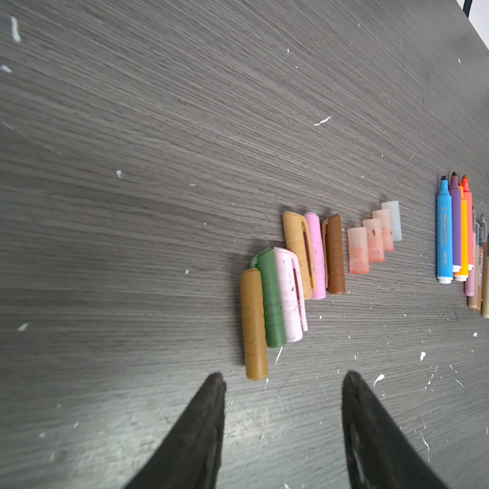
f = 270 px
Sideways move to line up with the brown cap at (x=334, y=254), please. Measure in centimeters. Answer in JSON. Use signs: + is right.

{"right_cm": 4.2}

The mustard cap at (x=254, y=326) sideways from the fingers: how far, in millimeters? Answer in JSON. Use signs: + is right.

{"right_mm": -14}

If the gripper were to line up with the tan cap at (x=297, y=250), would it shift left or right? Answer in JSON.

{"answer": "right"}

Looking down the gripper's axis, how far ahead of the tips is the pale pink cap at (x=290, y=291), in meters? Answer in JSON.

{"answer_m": 0.082}

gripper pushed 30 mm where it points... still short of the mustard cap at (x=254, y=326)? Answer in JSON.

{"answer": true}

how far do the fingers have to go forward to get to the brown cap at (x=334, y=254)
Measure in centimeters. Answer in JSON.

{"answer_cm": 11.8}

